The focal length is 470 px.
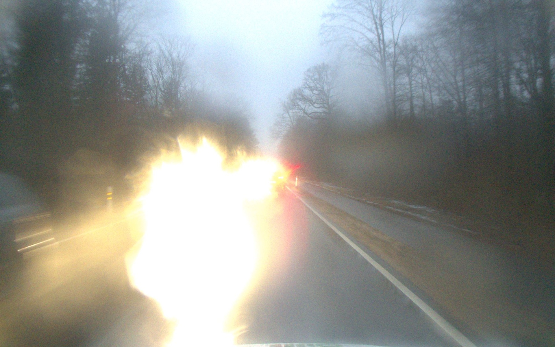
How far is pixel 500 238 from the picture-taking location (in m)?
11.7

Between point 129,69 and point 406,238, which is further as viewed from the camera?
point 129,69

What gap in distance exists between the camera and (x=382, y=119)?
39.5 metres

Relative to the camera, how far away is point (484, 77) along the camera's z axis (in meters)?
18.7

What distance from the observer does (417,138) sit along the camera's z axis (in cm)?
3896

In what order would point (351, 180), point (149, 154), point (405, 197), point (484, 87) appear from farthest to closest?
point (351, 180), point (149, 154), point (405, 197), point (484, 87)

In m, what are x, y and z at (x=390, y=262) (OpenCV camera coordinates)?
(1.98, 1.60, 8.54)

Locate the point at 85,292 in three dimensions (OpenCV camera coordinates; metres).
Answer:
(-2.58, 1.52, 6.11)

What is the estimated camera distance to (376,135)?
39.1 m

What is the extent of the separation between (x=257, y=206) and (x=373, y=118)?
16365mm

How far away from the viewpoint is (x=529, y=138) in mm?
17983

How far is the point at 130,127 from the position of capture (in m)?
37.0

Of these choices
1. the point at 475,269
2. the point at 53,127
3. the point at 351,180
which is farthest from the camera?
the point at 351,180

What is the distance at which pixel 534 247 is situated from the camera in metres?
10.4

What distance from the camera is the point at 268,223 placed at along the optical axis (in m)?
28.5

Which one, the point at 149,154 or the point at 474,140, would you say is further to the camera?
the point at 149,154

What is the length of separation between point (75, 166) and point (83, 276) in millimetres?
22949

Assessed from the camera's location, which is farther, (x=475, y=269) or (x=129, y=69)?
(x=129, y=69)

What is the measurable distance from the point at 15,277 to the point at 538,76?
59.8 feet

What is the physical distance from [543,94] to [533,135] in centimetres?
165

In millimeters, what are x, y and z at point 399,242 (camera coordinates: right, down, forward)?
(2828, 1645, 11272)

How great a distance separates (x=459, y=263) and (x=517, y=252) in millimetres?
2360

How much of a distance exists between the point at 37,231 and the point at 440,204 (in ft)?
67.6
